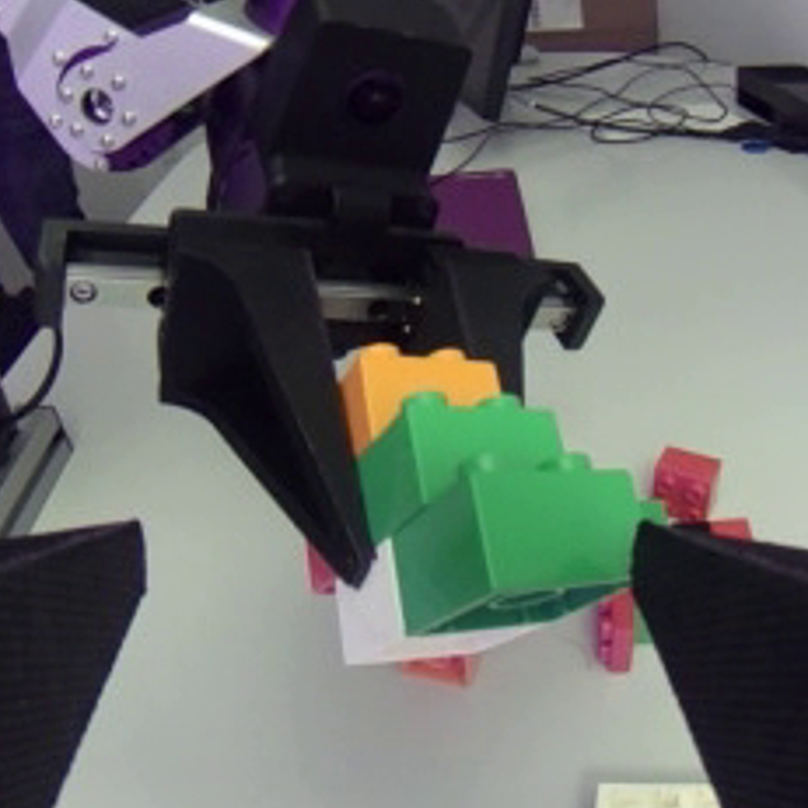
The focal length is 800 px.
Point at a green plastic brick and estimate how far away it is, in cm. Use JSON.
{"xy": [505, 431], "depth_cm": 14.2}
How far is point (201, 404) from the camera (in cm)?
19.5
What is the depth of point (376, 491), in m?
0.147
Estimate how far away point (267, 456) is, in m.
0.182
